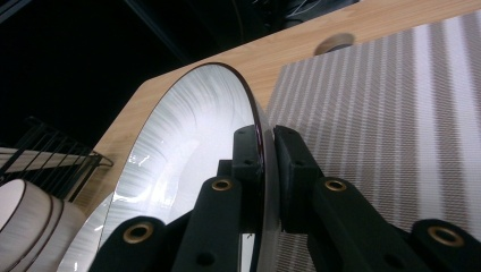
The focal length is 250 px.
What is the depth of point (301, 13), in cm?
178.3
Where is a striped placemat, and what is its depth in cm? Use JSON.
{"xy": [378, 100], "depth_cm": 21.8}
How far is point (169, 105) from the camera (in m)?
0.201
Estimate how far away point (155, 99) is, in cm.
55.2
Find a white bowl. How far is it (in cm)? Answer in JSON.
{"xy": [25, 202], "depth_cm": 27.1}
